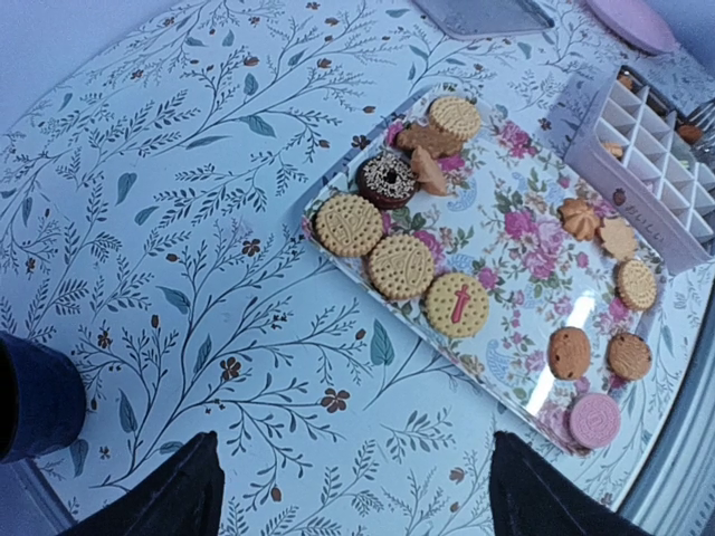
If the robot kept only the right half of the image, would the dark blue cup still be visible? no
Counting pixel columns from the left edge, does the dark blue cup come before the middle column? yes
